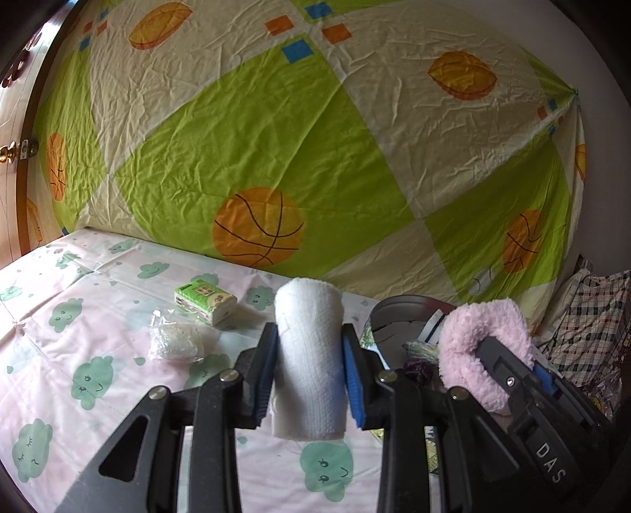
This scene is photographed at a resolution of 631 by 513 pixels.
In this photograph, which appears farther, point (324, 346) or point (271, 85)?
point (271, 85)

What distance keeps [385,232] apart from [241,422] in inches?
14.31

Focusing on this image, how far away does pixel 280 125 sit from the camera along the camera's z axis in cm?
29.8

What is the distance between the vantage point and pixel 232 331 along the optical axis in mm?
270

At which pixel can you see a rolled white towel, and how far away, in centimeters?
(308, 355), 9.6 centimeters

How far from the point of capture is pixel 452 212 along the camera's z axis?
36.0 centimetres

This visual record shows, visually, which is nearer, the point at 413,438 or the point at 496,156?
the point at 413,438

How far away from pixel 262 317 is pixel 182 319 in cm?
10.5

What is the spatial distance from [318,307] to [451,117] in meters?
0.388

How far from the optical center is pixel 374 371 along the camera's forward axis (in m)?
0.084

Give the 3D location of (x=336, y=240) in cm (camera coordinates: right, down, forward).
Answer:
(4.5, -4.7, 38.6)

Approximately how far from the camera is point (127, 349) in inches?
7.38

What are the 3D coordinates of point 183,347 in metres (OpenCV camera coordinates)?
(-0.118, 0.074, 0.199)

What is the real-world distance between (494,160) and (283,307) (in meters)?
0.449

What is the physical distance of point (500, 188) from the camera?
336mm

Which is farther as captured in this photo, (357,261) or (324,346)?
(357,261)

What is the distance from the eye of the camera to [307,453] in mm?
153

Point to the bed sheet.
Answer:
(59, 347)

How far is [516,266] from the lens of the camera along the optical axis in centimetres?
39.8
